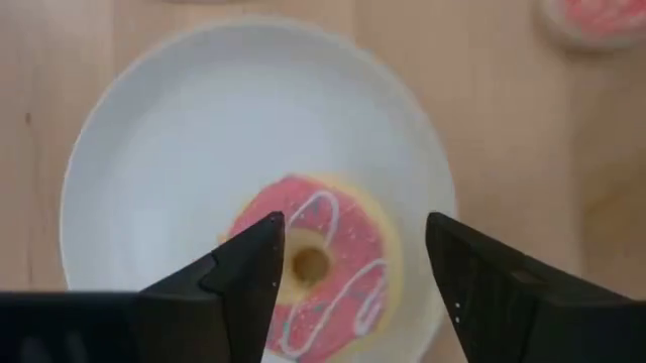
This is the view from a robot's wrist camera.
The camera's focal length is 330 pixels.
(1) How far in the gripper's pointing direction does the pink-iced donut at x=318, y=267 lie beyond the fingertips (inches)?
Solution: 1.0 in forward.
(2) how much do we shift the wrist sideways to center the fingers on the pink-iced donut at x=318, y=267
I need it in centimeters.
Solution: Just about 1.3 cm to the left.
